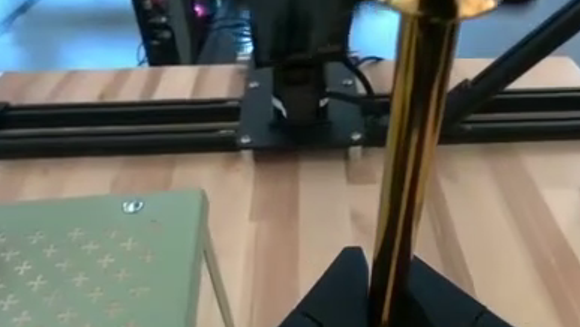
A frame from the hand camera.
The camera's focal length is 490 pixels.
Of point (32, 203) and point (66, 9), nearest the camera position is point (32, 203).
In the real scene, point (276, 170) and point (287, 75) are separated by 9.2 centimetres, point to point.
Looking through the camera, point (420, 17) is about 6.2 centimetres away.
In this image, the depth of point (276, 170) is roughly 48.4 centimetres.
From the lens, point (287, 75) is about 46.6 centimetres away.
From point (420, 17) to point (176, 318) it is 14.5 centimetres.
